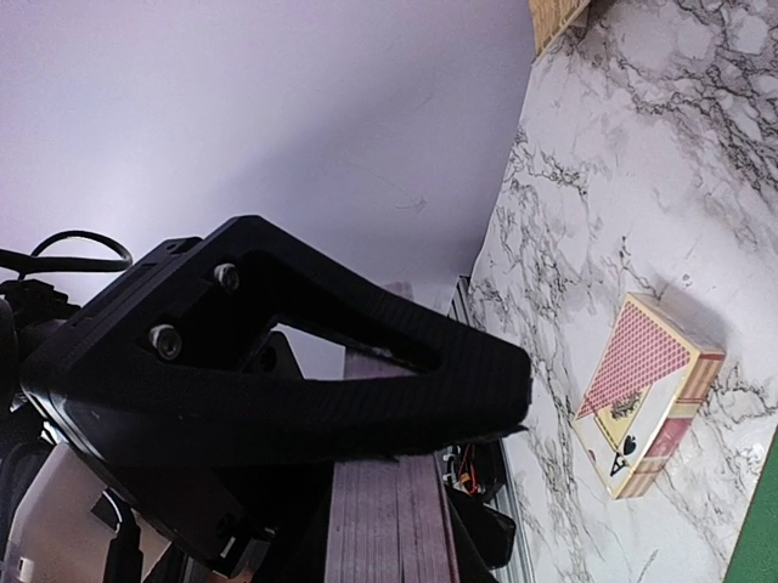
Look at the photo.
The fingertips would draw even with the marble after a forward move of sixteen centimetres.
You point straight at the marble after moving sixteen centimetres to the right and five centimetres up.
